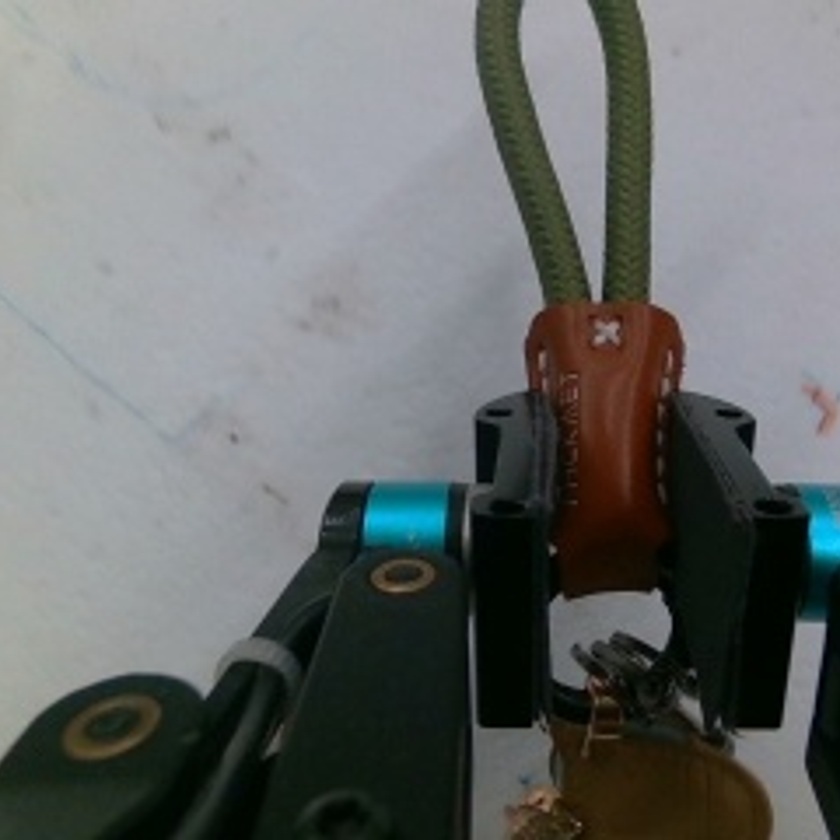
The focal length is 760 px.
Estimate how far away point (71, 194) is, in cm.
17.6
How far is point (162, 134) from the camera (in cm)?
18.0
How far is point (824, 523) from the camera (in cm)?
8.3
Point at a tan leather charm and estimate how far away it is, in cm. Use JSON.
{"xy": [603, 348], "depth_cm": 11.8}
